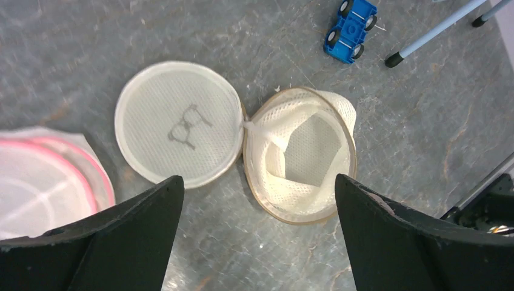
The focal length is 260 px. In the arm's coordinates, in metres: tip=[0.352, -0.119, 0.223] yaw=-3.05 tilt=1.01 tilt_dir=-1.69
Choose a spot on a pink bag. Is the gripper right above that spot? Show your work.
Pink bag: pixel (36, 194)
Going straight down, the gripper lands at: (209, 175)
Offset right in the picture: about -0.170 m
Offset up in the picture: about -0.016 m
Picture right, in the arm's axes = (cos(yaw), sin(yaw)) = (cos(-3.05), sin(-3.05)) = (-0.996, -0.091)
Picture up, in the arm's axes = (-sin(yaw), cos(yaw)) = (0.091, -0.996)
Move = offset right * picture right + offset up * picture up = -0.170 * (-0.996, -0.091) + (-0.016) * (0.091, -0.996) = (0.168, 0.031) m
New position = tip + move = (0.352, -0.119) + (0.168, 0.031) = (0.520, -0.088) m
Length of the move = sqrt(0.168^2 + 0.031^2) = 0.171 m
Lined up (within 0.02 m)? 0.171 >= 0.02, so no
